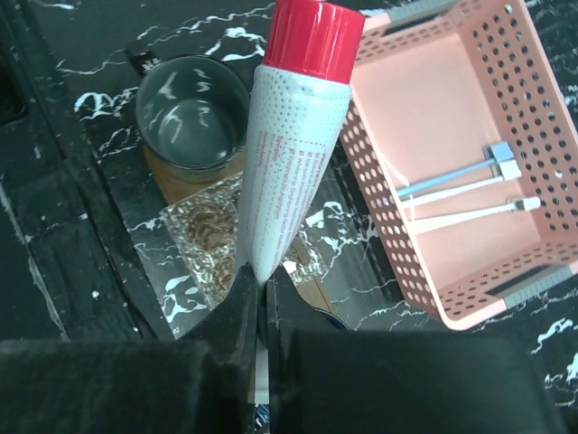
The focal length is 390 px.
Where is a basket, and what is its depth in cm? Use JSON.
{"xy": [453, 81], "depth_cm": 45.6}
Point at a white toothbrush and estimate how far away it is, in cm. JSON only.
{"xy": [526, 203], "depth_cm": 43.8}
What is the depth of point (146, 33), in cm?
40.5
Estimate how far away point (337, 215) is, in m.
0.427
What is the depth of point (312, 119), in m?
0.110
